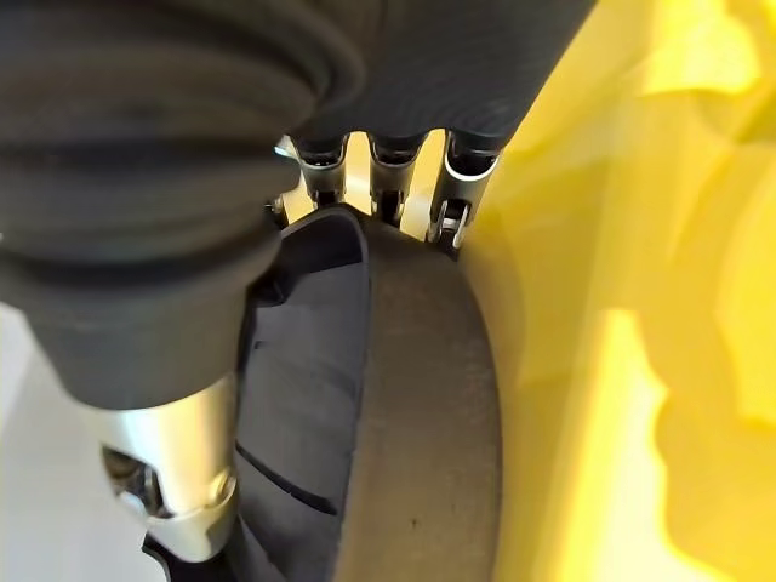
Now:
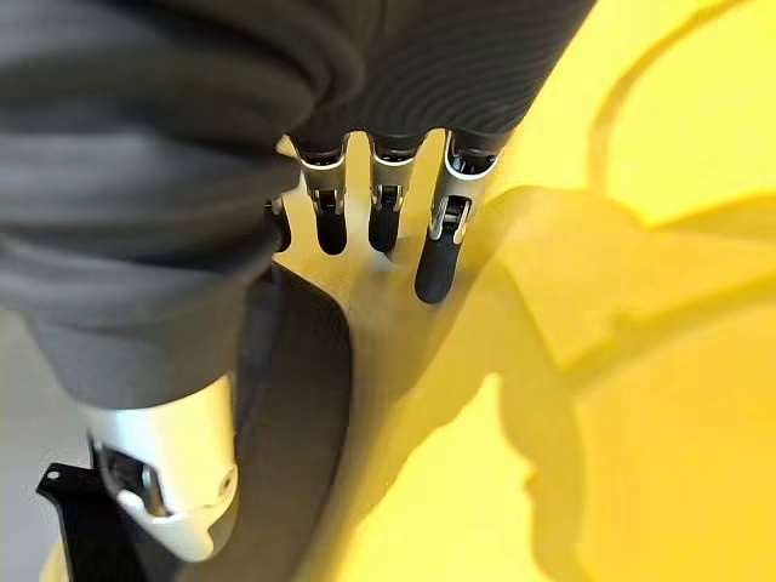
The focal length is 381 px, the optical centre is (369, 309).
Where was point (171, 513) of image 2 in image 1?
on the gripper
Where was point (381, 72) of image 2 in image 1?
on the gripper
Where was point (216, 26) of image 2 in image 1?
on the gripper
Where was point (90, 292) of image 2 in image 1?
moved
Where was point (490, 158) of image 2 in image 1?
on the gripper
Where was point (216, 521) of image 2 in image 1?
on the gripper
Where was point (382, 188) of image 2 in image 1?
on the gripper
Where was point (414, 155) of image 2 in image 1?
on the gripper
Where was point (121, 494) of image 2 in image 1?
on the gripper
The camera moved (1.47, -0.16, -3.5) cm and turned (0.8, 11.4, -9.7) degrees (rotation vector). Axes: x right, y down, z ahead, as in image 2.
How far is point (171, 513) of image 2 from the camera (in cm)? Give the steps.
Same point in image 1: it moves with the camera, so can't triangulate
Estimated depth ≈ 7.4 cm
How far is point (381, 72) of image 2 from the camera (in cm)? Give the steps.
Same point in image 1: it moves with the camera, so can't triangulate
Estimated depth ≈ 7.0 cm
